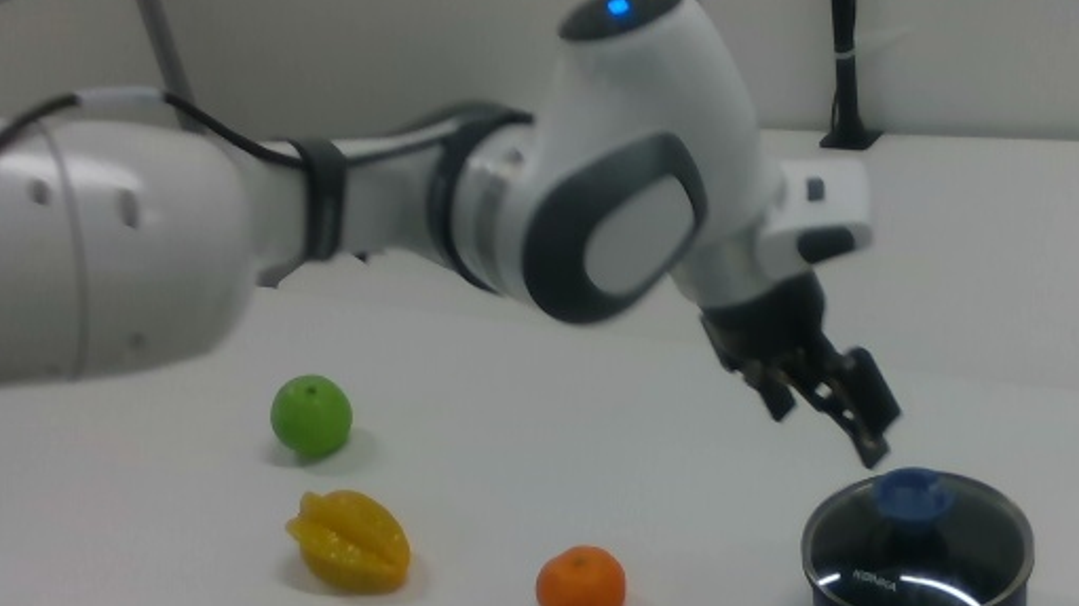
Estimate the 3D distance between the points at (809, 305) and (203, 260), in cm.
37.6
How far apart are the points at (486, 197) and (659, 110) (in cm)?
10.0
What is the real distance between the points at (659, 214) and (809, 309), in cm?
15.7
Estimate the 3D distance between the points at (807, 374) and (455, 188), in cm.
25.4
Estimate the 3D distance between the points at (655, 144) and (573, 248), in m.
0.070
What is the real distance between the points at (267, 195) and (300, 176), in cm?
2.7
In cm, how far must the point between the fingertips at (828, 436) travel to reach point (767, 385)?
5.5
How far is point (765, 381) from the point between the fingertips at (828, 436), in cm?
5.8
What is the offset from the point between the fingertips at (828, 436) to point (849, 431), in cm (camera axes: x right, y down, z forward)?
0.4, -0.4, -6.9
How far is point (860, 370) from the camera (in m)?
0.778
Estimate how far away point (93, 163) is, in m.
0.504
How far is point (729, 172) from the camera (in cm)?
69.9
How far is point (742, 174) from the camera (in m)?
0.705
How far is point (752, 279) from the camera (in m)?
0.739
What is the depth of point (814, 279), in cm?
78.2
